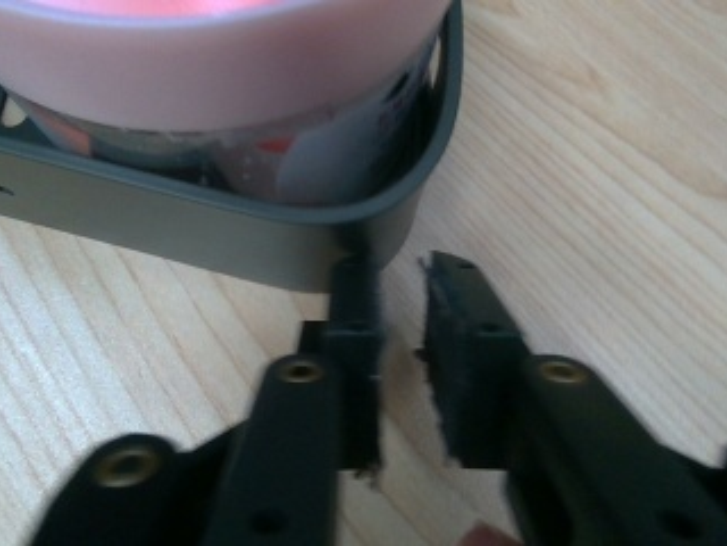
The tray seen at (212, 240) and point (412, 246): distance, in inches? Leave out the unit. 2.2
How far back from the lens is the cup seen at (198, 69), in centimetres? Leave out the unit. 5.3
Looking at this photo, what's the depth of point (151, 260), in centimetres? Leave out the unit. 12.1
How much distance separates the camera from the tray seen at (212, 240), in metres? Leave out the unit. 0.085
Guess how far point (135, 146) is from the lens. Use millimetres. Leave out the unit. 69
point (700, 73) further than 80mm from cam yes
